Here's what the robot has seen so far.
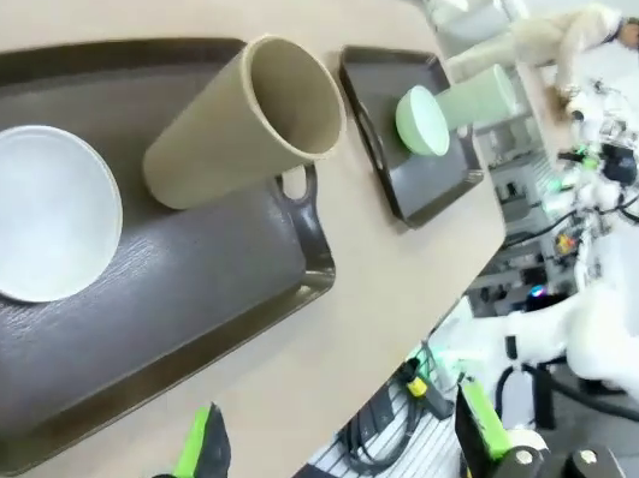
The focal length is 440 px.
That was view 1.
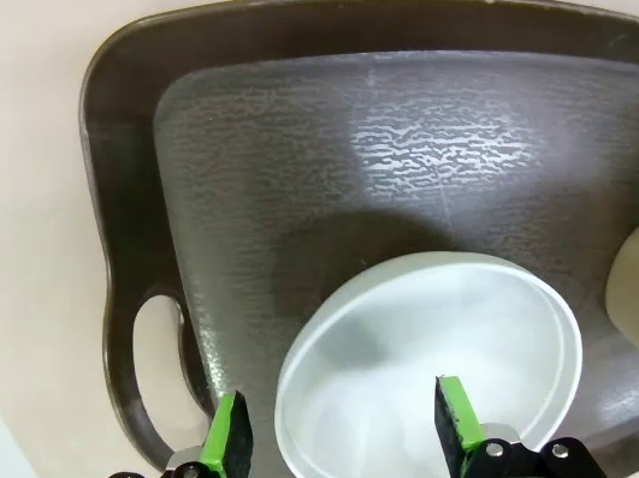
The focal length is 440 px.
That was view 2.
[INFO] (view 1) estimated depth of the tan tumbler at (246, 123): 26.3 centimetres.
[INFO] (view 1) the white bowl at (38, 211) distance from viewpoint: 27.0 centimetres.
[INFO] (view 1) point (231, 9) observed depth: 50.9 centimetres.
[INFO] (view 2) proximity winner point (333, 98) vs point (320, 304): Point (333, 98).
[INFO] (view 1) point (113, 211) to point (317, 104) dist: 17.2 centimetres.
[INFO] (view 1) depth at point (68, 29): 31.8 centimetres.
